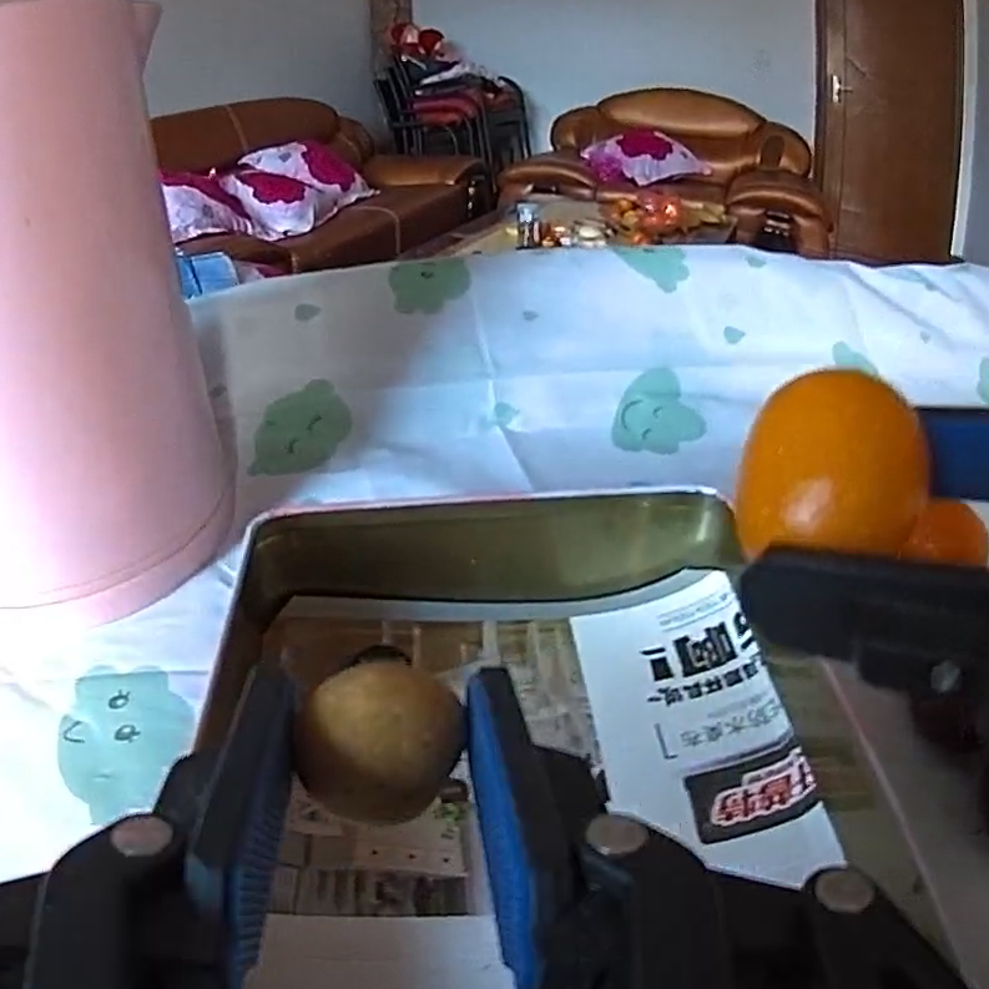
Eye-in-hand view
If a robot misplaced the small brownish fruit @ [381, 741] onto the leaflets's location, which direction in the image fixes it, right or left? left
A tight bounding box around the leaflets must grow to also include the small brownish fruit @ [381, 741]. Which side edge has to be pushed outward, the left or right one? left
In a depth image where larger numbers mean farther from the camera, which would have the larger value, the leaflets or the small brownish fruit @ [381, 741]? the leaflets
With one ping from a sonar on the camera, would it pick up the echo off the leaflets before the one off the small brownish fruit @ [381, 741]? no
